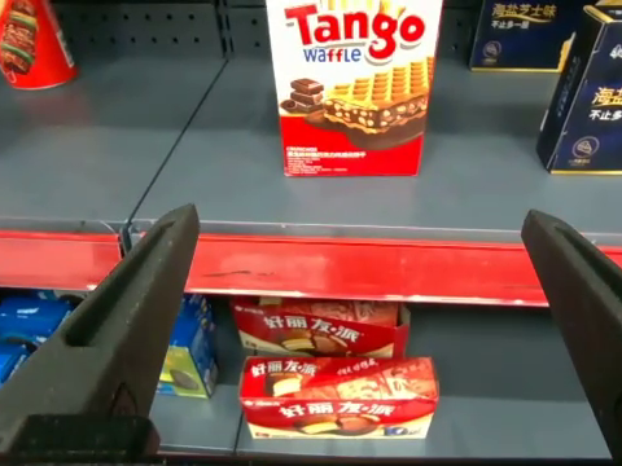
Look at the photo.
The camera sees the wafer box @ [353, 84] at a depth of 10.1 in.
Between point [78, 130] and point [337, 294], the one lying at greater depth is point [78, 130].
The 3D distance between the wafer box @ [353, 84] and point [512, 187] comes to 5.2 in.
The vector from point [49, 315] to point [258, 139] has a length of 16.1 in.
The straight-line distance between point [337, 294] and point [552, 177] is 6.9 in.
